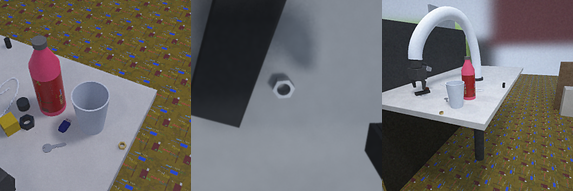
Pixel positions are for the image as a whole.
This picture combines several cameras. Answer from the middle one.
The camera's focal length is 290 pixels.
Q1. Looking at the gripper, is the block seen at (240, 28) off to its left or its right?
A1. left

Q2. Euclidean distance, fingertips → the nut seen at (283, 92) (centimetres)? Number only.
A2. 4.1

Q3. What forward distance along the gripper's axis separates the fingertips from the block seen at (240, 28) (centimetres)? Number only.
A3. 2.5

